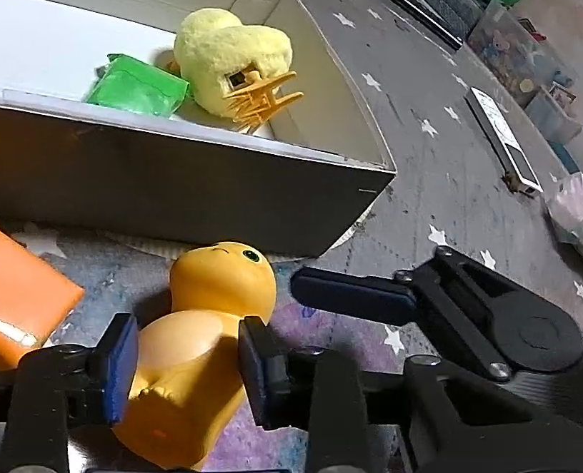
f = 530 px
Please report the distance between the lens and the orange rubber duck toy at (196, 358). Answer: Approximately 6.1 inches
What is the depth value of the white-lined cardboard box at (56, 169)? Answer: Approximately 7.2 inches
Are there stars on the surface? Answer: Yes, the surface has a pattern of pale stars.
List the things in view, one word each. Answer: Gripper, toy, box, plush
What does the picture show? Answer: Black gripper fingers are around a yellow-orange toy on a star-patterned surface, beside an open box holding a fluffy yellow toy and a shiny green item.
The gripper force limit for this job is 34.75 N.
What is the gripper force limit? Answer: The gripper force limit is 34.75 N.
